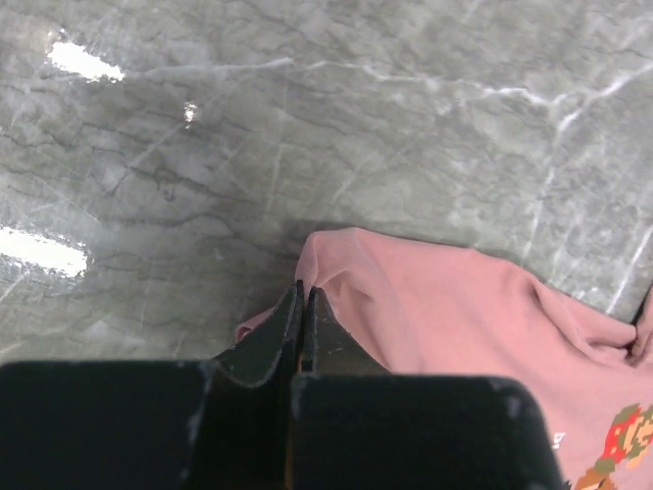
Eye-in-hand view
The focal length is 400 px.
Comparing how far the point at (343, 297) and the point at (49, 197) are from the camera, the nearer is the point at (49, 197).
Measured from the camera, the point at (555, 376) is thirty centimetres away.
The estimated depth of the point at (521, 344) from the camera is twenty-eight centimetres.
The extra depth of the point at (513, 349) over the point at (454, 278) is four centimetres.
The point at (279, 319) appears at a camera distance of eleven centimetres.
